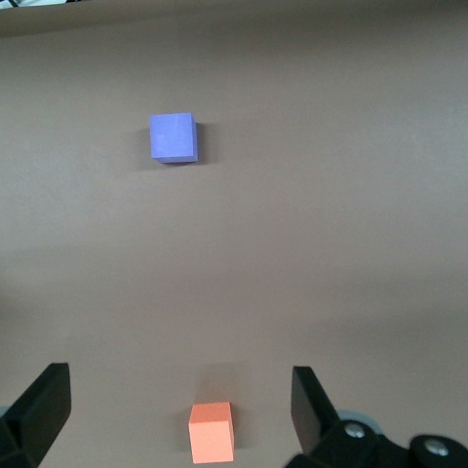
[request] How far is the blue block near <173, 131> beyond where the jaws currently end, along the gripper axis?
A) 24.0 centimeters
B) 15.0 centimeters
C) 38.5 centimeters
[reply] C)
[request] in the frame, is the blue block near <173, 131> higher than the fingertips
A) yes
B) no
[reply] A)
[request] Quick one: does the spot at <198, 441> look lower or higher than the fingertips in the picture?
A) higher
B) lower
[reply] B)
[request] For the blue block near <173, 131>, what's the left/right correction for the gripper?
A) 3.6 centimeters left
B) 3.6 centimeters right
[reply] A)
